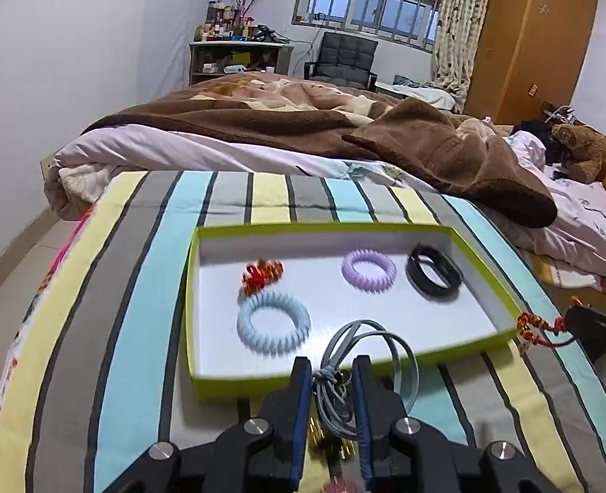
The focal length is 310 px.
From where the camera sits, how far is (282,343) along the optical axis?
8.42 inches

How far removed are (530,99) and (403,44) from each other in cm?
117.5

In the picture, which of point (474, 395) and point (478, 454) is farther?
point (474, 395)

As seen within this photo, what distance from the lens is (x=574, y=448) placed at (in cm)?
14.8

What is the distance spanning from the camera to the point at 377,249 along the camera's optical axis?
1.075 feet

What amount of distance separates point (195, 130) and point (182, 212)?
0.385m

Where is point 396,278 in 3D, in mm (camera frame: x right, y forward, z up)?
(92, 297, -30)

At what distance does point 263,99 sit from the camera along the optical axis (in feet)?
3.117

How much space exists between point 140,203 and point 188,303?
8.24 inches

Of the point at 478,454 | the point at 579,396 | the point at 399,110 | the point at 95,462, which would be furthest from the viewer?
the point at 399,110

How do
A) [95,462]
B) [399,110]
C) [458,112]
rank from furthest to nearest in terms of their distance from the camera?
[458,112] → [399,110] → [95,462]

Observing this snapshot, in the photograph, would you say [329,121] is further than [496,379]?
Yes

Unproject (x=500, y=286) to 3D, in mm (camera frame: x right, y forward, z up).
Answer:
(194, 263, -35)

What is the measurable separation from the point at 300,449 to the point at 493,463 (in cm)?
5.1

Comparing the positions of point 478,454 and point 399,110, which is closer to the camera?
point 478,454

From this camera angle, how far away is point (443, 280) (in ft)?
1.001

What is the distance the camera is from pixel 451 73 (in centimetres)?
207.2

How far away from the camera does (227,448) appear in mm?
65

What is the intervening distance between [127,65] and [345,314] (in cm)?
186.7

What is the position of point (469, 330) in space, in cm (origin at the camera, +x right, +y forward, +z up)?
(15.4, 25.3, -7.5)

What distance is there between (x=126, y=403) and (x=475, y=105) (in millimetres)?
2562

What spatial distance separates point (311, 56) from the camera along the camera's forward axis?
231.4 centimetres

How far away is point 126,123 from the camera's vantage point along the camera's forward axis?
600 millimetres
